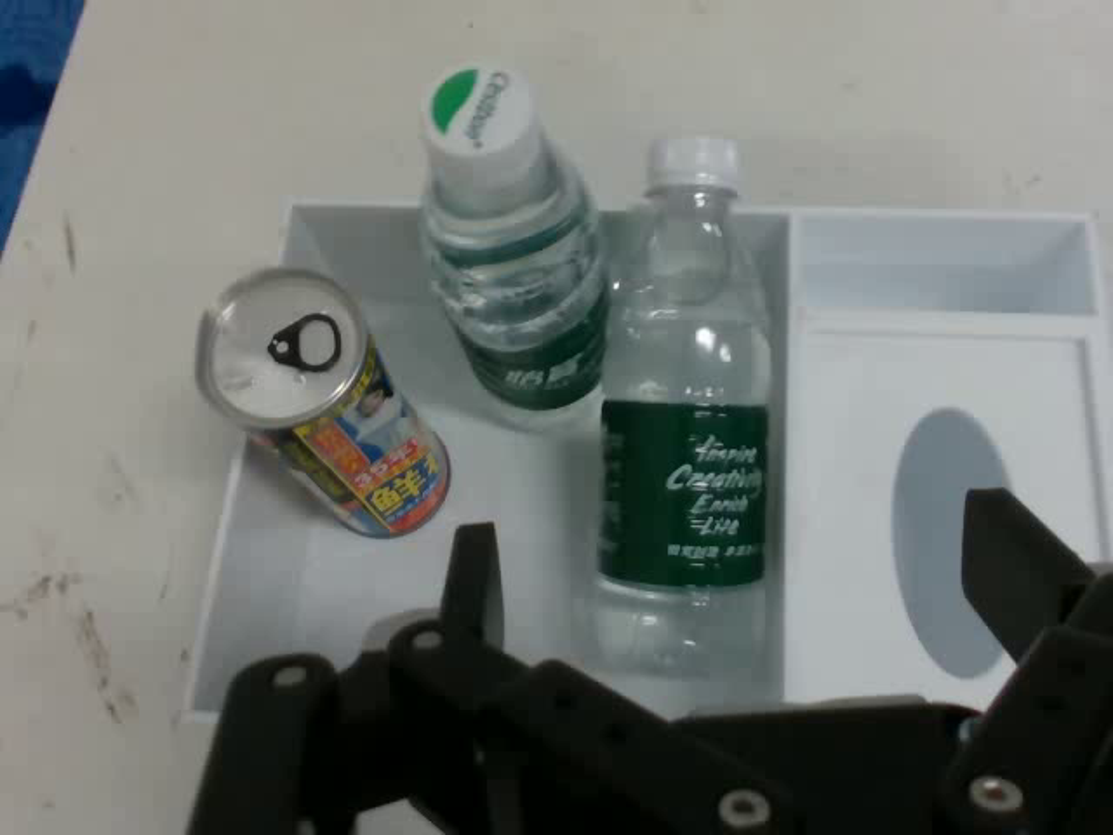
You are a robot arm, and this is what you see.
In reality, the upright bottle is 5.4 cm wide.
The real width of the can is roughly 4.8 cm.
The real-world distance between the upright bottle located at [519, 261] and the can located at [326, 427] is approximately 7.9 cm.
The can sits 32.4 cm from the camera.
